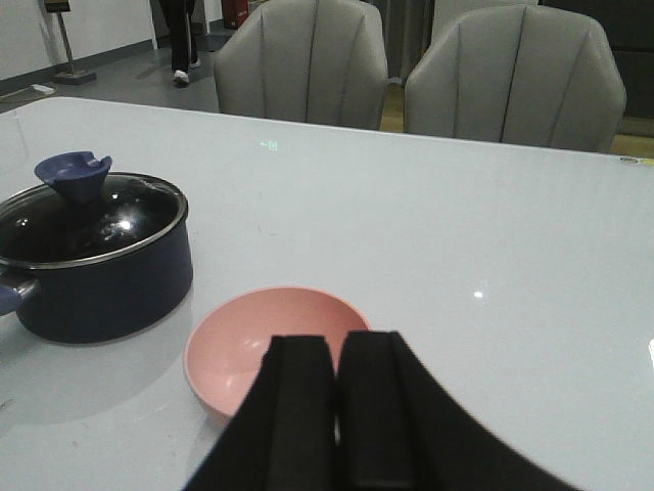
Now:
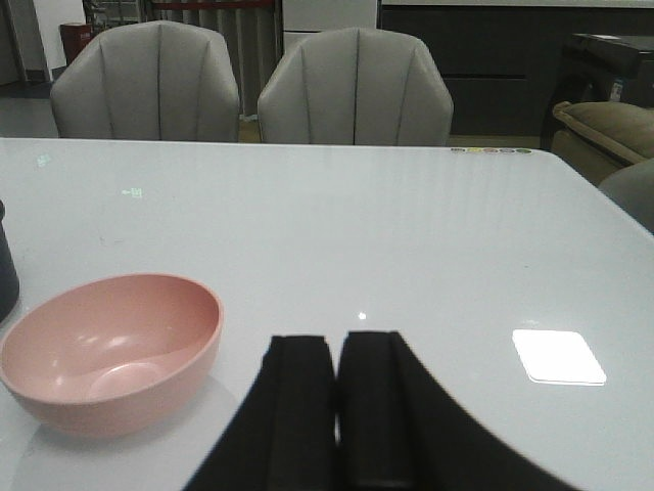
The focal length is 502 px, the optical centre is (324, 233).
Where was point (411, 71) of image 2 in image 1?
[581, 57]
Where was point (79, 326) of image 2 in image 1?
[244, 330]
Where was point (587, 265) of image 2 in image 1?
out of view
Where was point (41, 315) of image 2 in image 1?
[216, 319]
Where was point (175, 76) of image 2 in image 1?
[327, 49]
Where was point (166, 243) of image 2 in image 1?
[314, 242]
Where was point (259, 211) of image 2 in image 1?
[402, 215]
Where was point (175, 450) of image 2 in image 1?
hidden
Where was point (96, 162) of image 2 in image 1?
[253, 143]
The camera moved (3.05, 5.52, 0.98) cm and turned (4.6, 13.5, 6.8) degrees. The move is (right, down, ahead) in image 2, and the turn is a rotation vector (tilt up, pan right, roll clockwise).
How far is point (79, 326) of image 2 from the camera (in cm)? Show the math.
In image 1: (244, 330)
Lens distortion: small
Corrected for the turn = (244, 330) rotated by (-4.6, -13.5, -6.8) degrees = (129, 398)
Parallax in y = 398 - 326 = 72 px
Pixels from centre = 398 - 233 = 165 px
Depth = (focal length * move down - pixels from centre * move ahead) / parallax = (502 * 5.52 - 165 * 0.98) / 72 = (2771.04 - 161.7) / 72 = 2609.34 / 72 = 36.2 cm
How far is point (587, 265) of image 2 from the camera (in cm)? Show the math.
In image 1: out of view, so can't triangulate
Estimated depth ≈ 52.4 cm
